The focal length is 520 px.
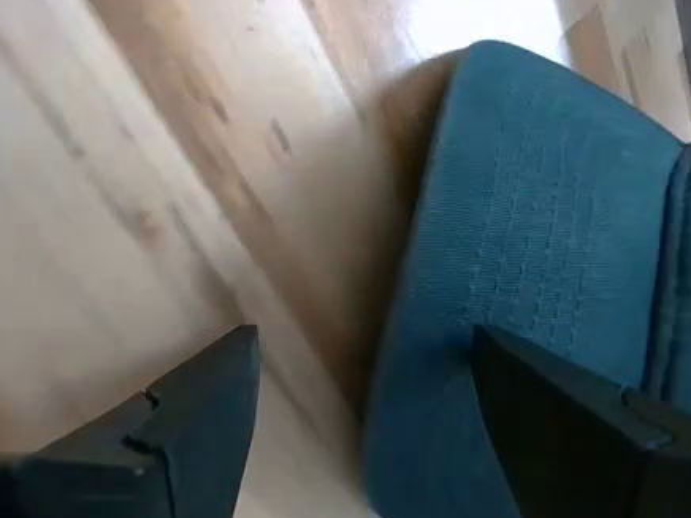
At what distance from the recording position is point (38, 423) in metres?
0.09

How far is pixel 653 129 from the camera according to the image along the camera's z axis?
0.15 m

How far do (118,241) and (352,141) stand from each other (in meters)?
0.06

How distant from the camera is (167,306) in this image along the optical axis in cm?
10.2

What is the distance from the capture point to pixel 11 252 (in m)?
0.09

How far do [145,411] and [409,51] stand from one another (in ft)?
0.37

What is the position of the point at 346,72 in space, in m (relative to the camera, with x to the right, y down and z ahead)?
(0.000, -0.046, 0.127)

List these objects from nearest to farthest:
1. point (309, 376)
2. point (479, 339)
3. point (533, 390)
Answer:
point (533, 390) < point (479, 339) < point (309, 376)

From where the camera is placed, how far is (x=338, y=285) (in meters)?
0.13

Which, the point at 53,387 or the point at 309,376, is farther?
the point at 309,376

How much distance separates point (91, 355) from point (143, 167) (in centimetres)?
3.7

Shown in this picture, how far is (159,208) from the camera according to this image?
0.10 meters

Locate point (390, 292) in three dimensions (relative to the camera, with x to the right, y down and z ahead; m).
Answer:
(0.012, 0.009, 0.139)

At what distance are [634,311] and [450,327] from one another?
50 millimetres

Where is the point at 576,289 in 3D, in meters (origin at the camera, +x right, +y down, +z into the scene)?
(0.054, 0.007, 0.122)

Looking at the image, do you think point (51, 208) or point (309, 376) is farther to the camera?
point (309, 376)

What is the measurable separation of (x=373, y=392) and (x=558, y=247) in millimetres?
55

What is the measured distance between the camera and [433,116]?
146 mm

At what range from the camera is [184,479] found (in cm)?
6.3

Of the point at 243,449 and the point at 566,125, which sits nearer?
the point at 243,449

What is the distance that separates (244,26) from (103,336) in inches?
2.77

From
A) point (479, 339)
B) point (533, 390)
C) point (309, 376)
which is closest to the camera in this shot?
point (533, 390)

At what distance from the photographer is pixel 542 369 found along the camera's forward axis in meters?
0.08
